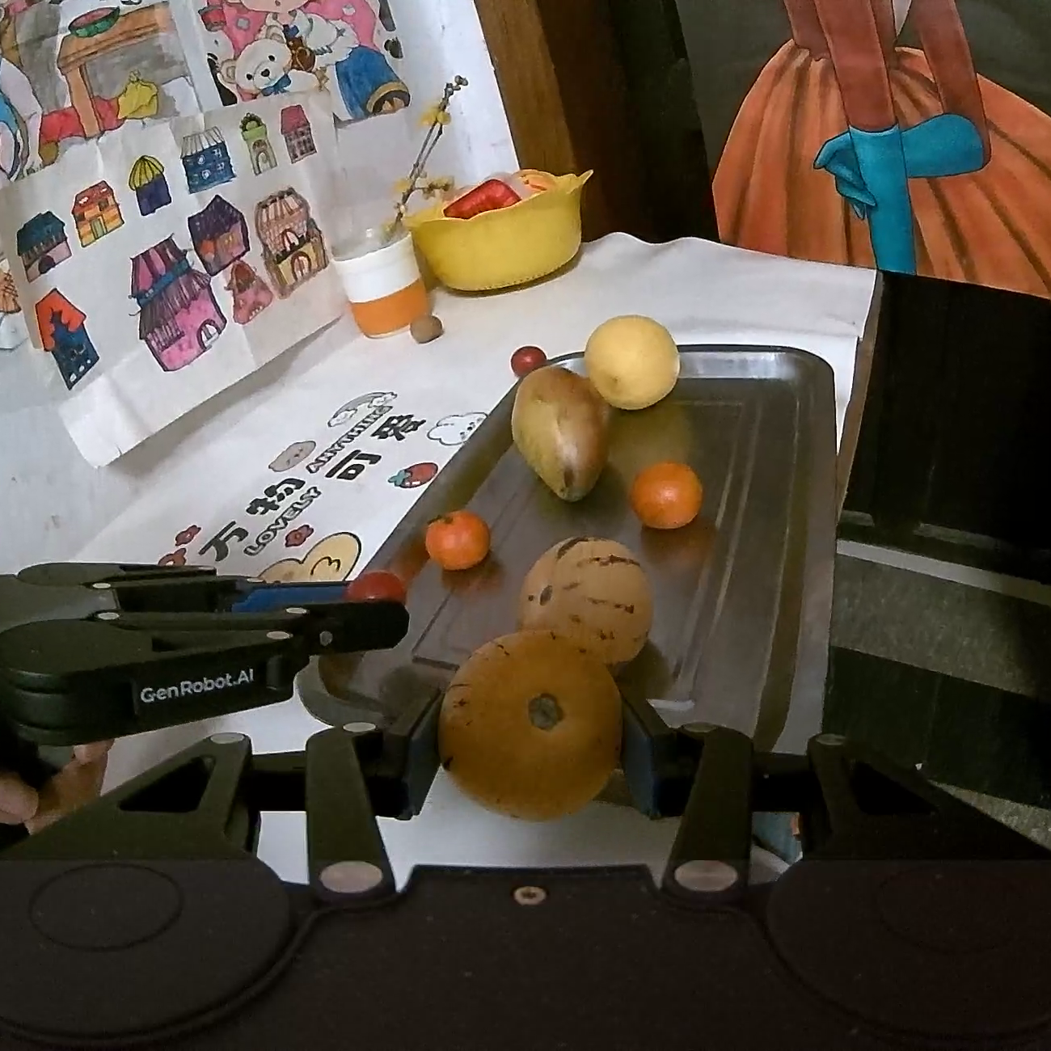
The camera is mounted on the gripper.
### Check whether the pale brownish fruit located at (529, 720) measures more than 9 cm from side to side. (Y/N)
N

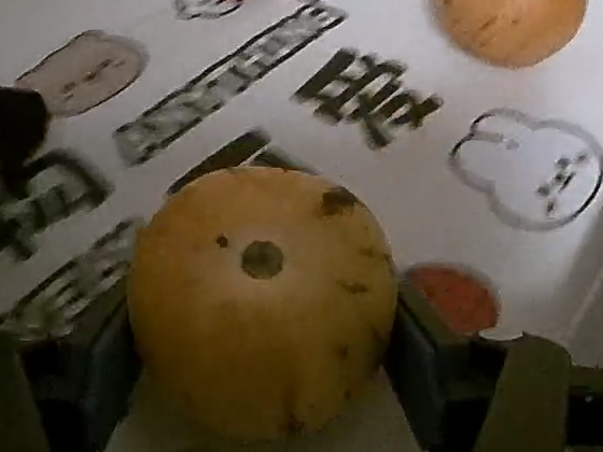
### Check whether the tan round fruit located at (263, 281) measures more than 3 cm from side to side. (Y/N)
Y

